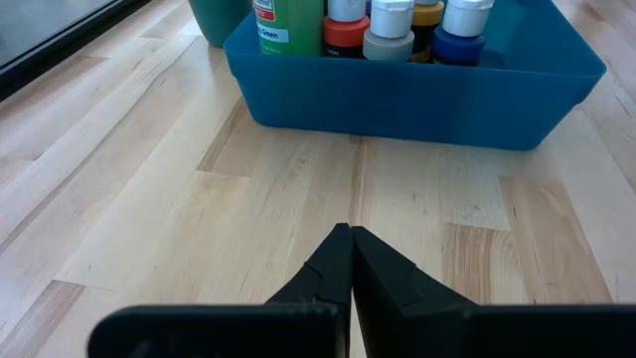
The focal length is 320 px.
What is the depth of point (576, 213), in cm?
20.8
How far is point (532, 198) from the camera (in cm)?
21.7
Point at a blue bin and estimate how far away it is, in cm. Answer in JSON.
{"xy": [493, 104], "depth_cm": 21.6}
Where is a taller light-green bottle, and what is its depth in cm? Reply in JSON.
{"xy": [288, 18], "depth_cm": 20.8}
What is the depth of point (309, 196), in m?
0.223
